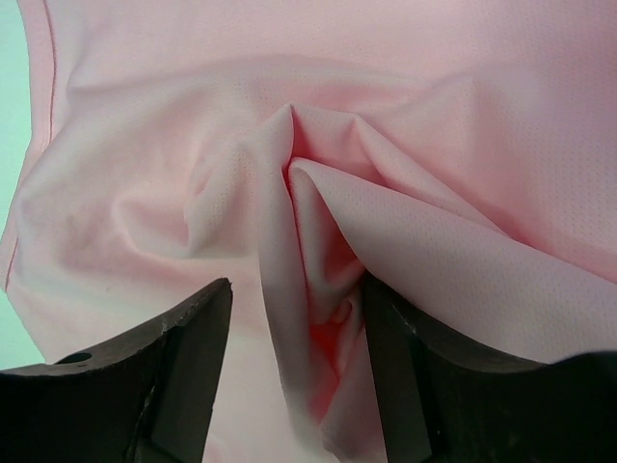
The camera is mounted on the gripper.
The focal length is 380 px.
L/R offset from the gripper to the main pink cloth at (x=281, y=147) - Left 0.5 centimetres.
the main pink cloth depth (from camera) - 14.0 centimetres.
